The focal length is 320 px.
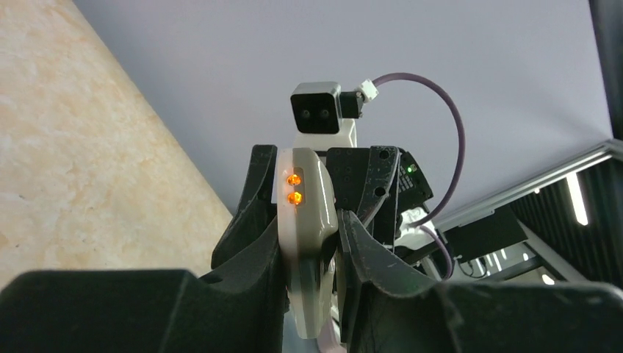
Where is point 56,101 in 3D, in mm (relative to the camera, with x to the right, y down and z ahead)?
(-386, -111, 464)

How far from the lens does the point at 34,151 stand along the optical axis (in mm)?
397

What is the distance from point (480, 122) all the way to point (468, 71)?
5.18 inches

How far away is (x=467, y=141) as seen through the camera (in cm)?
80.5

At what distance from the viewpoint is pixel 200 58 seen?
2.341ft

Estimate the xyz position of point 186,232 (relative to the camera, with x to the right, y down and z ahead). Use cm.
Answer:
(-24.8, 10.7, 60.1)

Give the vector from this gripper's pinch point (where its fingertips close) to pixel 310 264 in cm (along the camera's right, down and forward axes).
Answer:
(-0.2, 1.1, -3.8)

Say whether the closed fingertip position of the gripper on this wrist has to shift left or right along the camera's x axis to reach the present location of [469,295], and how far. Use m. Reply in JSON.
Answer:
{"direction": "right", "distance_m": 0.017}

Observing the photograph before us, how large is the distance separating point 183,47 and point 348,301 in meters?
0.753

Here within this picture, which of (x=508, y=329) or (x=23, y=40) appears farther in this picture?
(x=23, y=40)

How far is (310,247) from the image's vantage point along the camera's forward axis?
10.9cm

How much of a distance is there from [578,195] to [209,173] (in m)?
4.004

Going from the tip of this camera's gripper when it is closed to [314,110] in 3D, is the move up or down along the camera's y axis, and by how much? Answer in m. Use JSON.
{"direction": "up", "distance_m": 0.077}

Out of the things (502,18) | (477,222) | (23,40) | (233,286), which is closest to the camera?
(233,286)

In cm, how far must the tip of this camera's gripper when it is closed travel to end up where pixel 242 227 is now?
9.2

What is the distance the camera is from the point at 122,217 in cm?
47.8

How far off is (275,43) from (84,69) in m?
0.368

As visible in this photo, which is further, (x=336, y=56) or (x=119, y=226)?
(x=336, y=56)

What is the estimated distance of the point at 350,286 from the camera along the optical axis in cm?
9.4

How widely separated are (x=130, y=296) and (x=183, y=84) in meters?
0.791

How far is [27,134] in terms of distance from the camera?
398 mm

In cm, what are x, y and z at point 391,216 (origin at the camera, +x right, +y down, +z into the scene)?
(5.7, 3.0, 24.2)

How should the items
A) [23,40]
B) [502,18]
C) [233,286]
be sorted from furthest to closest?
[502,18] → [23,40] → [233,286]

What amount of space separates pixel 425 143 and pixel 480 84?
0.605ft

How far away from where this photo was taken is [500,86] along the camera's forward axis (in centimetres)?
75.1

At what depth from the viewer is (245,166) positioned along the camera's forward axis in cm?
82.0
